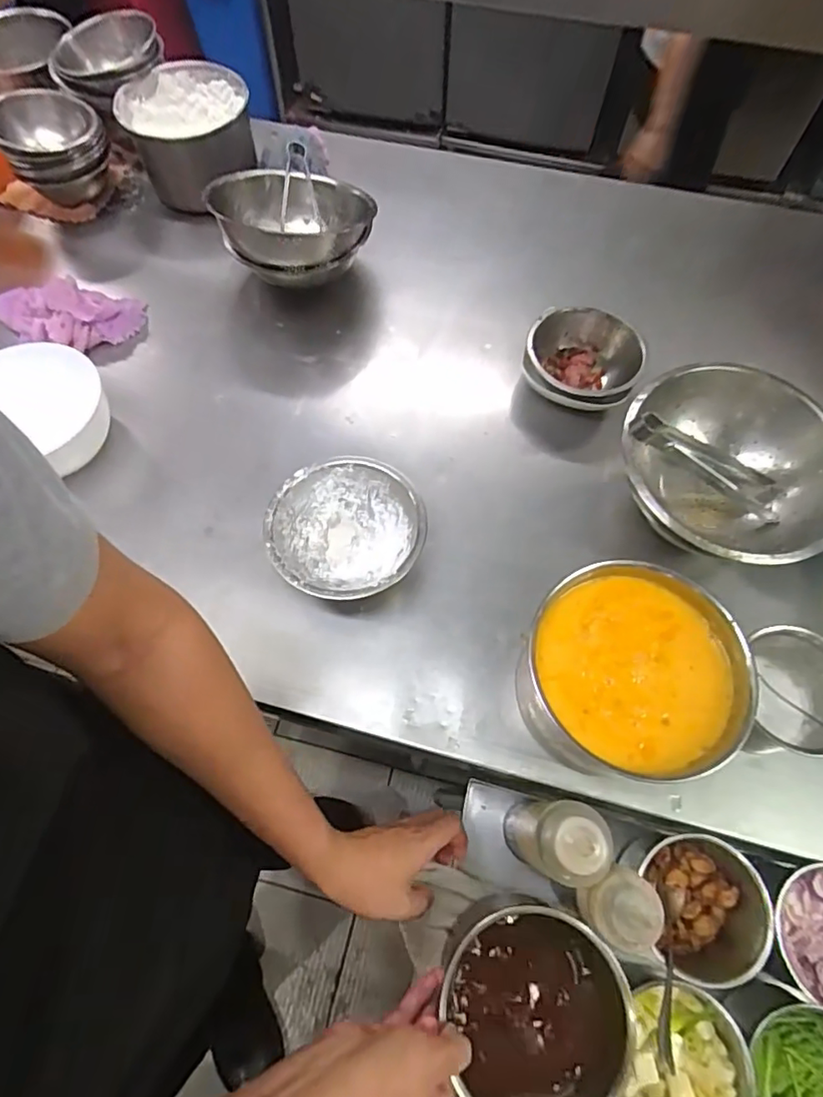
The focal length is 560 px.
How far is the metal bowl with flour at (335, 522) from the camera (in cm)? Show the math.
Endpoints: (264, 529), (427, 529)
True size ≈ 18.7 cm
Size in pixels = 427 - 264 = 163 px
Distance from the camera = focal length * true size / size in pixels = 560 * 18.7 / 163 = 64.2 cm
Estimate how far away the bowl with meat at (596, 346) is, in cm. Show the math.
Endpoints: (522, 360), (646, 360)
True size ≈ 16.6 cm
Size in pixels = 646 - 522 = 124 px
Distance from the camera = focal length * true size / size in pixels = 560 * 16.6 / 124 = 75.0 cm
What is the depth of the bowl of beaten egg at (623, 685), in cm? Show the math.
Endpoints: (517, 674), (756, 674)
True size ≈ 23.5 cm
Size in pixels = 756 - 517 = 239 px
Distance from the camera = focal length * true size / size in pixels = 560 * 23.5 / 239 = 55.1 cm
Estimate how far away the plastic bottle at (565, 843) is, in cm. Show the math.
Endpoints: (506, 843), (613, 843)
True size ≈ 9.9 cm
Size in pixels = 613 - 506 = 107 px
Distance from the camera = focal length * true size / size in pixels = 560 * 9.9 / 107 = 51.8 cm
